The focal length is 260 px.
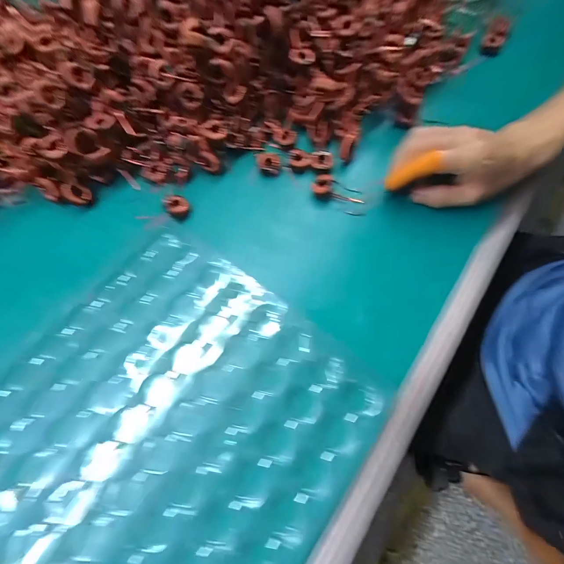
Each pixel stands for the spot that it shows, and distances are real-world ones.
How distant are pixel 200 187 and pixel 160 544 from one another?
1.061 feet

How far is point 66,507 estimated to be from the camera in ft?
0.65

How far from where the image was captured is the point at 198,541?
185mm

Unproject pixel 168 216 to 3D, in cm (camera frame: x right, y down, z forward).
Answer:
(-12.5, -7.2, 28.5)

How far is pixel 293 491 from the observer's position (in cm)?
19.4

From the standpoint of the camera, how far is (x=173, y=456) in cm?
20.6

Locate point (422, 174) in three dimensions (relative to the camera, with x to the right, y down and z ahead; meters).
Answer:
(0.139, -0.106, 0.256)

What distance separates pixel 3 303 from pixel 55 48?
26.7 centimetres

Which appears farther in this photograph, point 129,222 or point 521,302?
point 521,302

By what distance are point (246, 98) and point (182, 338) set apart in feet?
0.91

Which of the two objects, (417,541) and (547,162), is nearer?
(547,162)

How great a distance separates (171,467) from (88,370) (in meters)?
0.11

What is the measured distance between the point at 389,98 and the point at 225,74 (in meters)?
0.19

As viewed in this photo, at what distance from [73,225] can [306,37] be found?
1.104 feet

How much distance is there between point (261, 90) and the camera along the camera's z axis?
301 mm

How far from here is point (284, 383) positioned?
0.739 feet

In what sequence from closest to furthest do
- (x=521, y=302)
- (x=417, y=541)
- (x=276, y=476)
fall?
(x=276, y=476)
(x=521, y=302)
(x=417, y=541)

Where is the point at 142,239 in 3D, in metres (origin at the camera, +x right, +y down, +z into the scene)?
(-0.149, -0.046, 0.279)

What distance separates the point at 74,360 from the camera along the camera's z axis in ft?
0.78

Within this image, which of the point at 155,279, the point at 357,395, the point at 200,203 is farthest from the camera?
the point at 200,203

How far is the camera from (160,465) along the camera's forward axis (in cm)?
20.4

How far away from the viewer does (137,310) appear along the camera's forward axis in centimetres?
25.1
